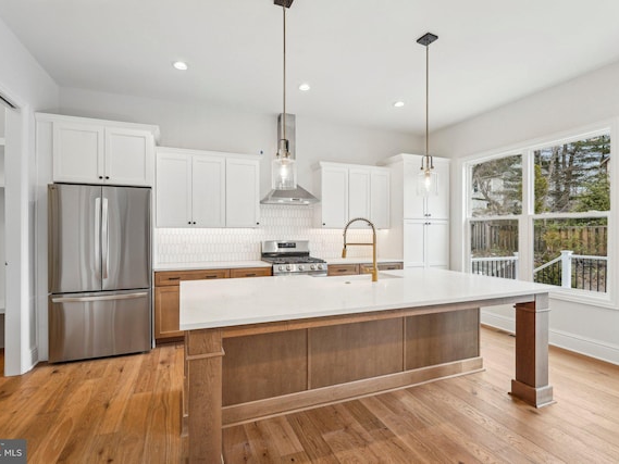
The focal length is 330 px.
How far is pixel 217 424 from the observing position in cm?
156

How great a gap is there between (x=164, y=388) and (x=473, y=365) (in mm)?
2644

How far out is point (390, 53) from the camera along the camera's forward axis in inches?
120

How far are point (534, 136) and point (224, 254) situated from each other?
4112mm

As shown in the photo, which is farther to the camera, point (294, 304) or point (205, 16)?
point (205, 16)

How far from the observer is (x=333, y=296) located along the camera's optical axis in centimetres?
202

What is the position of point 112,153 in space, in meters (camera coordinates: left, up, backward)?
(2.07, 0.82, -3.37)

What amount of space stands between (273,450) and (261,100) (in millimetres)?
3721

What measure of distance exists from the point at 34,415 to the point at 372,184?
445 centimetres

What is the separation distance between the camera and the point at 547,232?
3.93m

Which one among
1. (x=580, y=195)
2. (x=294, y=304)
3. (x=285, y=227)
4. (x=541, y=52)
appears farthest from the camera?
(x=285, y=227)

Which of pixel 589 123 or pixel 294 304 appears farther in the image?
pixel 589 123

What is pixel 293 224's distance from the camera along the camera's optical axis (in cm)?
480

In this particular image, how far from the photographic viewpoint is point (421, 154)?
552 centimetres

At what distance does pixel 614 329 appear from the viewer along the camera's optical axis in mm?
3248

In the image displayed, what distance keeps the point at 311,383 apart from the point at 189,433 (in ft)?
3.26

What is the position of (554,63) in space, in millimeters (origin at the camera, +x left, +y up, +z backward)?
(-2366, 1633, -3243)

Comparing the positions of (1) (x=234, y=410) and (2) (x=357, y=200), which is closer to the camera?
(1) (x=234, y=410)

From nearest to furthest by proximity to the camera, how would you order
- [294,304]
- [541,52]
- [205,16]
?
[294,304] → [205,16] → [541,52]

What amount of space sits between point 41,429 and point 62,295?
4.61 feet

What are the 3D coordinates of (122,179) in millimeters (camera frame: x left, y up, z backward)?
(1990, 555, -3405)

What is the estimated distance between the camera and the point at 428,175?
284 cm

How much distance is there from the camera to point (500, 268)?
14.8 feet
